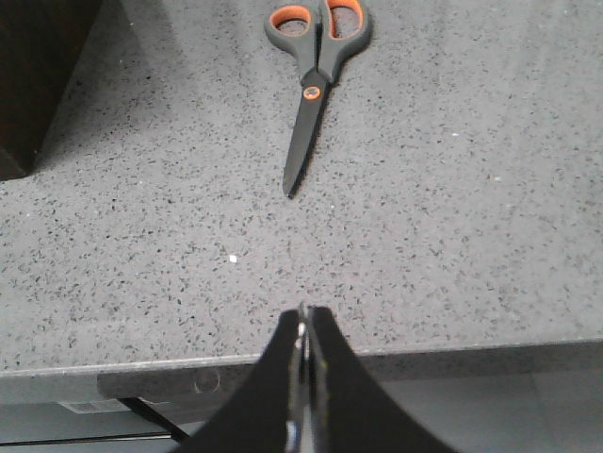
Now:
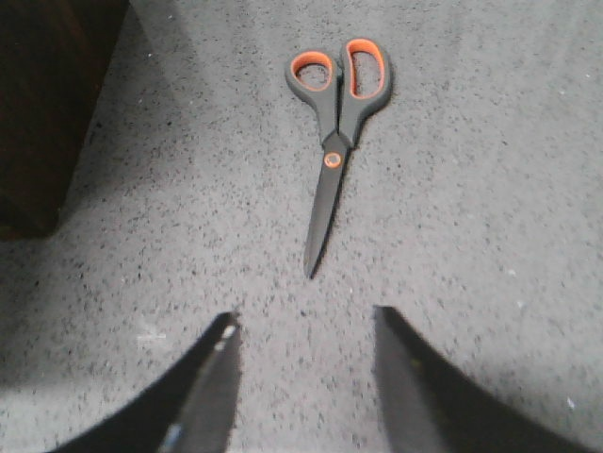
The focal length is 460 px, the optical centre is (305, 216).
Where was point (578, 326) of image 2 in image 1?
[571, 221]
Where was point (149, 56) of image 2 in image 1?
[131, 24]
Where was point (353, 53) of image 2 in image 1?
[333, 8]
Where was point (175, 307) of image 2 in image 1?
[149, 232]
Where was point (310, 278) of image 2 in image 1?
[289, 198]
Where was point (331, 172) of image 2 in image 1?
[310, 104]
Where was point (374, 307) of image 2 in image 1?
[357, 218]
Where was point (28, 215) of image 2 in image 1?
[0, 150]
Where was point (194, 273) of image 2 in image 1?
[170, 201]
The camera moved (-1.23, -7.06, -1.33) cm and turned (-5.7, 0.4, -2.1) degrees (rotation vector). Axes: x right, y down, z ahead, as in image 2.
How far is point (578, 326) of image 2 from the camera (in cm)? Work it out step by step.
Match in image 1: (571, 221)
Lens distortion: small
Corrected for the turn = (571, 221) rotated by (5.7, -0.4, 2.1) degrees = (568, 185)
Parallax in y = 185 − 326 = -141 px
Pixels from centre = 185 − 216 = -31 px
Depth = (focal length × move down − pixels from centre × move ahead) / parallax = (460 × (-7.06) − (-31) × (-1.33)) / (-141) = (-3247.6 − 41.23) / (-141) = -3288.83 / (-141) = 23.3 cm
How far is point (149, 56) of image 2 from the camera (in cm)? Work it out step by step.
Match in image 1: (131, 24)
Lens distortion: small
Corrected for the turn = (131, 24) rotated by (5.7, -0.4, 2.1) degrees = (127, -40)
Parallax in y = -40 − 56 = -96 px
Pixels from centre = -40 − 216 = -256 px
Depth = (focal length × move down − pixels from centre × move ahead) / parallax = (460 × (-7.06) − (-256) × (-1.33)) / (-96) = (-3247.6 − 340.48) / (-96) = -3588.08 / (-96) = 37.4 cm
